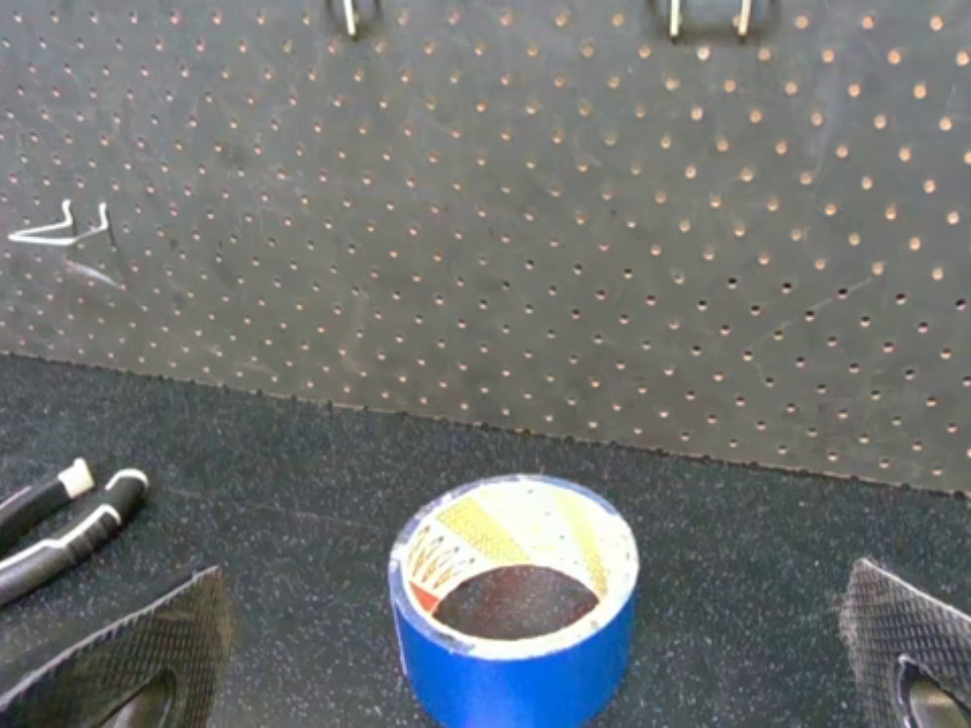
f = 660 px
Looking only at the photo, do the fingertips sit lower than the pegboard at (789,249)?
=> yes
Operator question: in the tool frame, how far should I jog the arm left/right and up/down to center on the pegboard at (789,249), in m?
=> 0.115 m to the right, 0.024 m down
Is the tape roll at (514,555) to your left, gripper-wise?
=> yes
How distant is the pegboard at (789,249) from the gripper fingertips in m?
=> 0.259 m
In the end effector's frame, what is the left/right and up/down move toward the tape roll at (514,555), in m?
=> 0.013 m to the left, 0.140 m down
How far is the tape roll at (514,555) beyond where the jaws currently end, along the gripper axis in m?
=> 0.149 m
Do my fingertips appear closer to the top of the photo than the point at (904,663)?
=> yes
